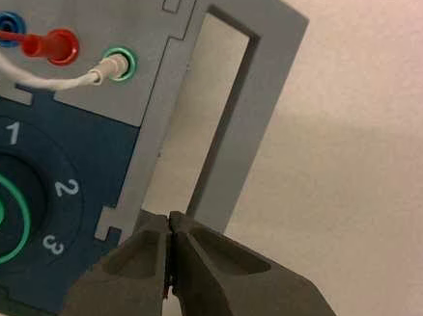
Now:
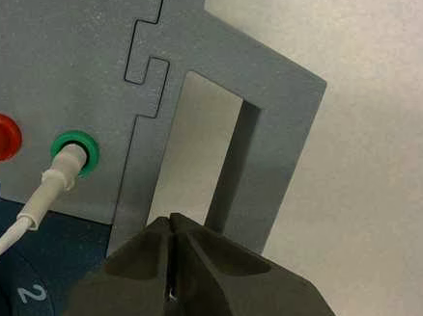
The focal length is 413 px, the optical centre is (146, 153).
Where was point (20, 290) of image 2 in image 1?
[57, 184]
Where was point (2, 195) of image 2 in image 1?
[55, 98]
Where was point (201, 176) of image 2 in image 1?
[203, 138]
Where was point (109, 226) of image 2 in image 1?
[138, 128]
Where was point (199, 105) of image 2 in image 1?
[206, 75]
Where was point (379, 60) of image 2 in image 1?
[353, 46]
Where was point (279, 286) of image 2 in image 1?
on the gripper
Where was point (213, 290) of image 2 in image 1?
on the gripper
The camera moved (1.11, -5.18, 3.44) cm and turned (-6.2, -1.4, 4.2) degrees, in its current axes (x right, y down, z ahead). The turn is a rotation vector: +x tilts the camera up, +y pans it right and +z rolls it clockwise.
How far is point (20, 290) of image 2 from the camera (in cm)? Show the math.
Same point in image 1: (57, 184)
Lens distortion: small
Corrected for the turn = (57, 184) rotated by (6.2, 1.4, -4.2) degrees = (69, 145)
Shift in y = 145 - 290 = -145 px
Pixels from centre = 145 - 153 = -8 px
Depth = (focal length * move down - pixels from centre * move ahead) / shift = (413 * (-5.18) - (-8) * 3.44) / (-145) = (-2139.34 - (-27.52)) / (-145) = -2111.82 / (-145) = 14.6 cm
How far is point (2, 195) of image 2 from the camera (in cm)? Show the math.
Same point in image 1: (55, 98)
Lens distortion: small
Corrected for the turn = (55, 98) rotated by (6.2, 1.4, -4.2) degrees = (58, 59)
Shift in y = 59 - 195 = -136 px
Pixels from centre = 59 - 153 = -94 px
Depth = (focal length * move down - pixels from centre * move ahead) / shift = (413 * (-5.18) - (-94) * 3.44) / (-136) = (-2139.34 - (-323.36)) / (-136) = -1815.98 / (-136) = 13.4 cm
